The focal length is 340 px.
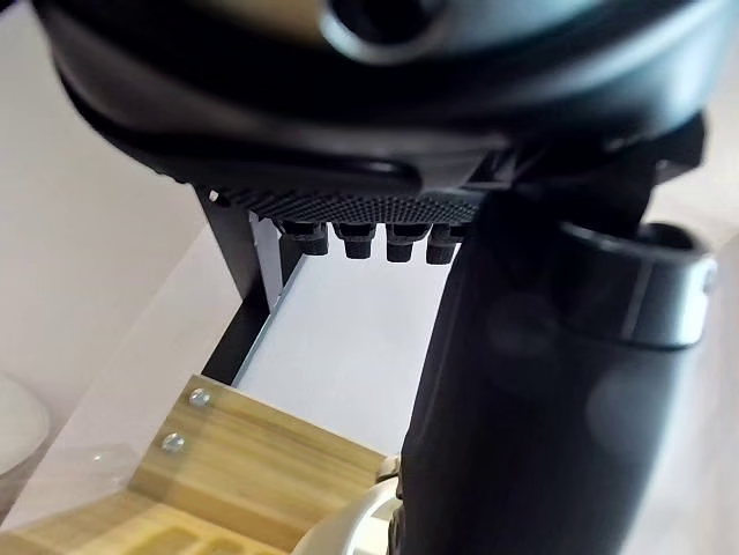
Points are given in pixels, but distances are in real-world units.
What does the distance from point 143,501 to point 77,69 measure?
190 millimetres

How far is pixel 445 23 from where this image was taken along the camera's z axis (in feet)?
0.13

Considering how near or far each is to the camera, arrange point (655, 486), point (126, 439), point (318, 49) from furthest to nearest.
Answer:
point (655, 486) → point (126, 439) → point (318, 49)

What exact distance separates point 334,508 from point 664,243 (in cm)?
17.9

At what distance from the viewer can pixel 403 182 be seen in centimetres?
5.7

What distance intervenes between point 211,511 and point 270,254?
134mm

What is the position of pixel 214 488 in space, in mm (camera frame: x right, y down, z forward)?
(-85, 97, 173)

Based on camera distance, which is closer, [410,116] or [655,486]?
[410,116]

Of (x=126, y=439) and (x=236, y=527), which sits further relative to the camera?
(x=126, y=439)

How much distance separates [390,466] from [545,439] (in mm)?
155

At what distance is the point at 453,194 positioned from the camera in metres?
0.06

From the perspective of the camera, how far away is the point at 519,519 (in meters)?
0.05

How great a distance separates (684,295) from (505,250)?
23 mm

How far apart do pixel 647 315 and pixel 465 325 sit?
0.02 m

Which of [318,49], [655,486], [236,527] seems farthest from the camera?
[655,486]

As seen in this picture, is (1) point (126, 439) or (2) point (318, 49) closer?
(2) point (318, 49)

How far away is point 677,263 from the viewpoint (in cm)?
4.4

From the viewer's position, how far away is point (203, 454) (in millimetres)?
175

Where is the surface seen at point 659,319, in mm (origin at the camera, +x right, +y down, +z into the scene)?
(36, 3, 45)

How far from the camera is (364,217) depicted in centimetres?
7.1

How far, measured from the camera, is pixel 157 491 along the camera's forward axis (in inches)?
6.65

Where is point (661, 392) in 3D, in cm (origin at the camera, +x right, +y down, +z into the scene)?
(3.9, 1.3, 4.7)

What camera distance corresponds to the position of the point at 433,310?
0.998ft
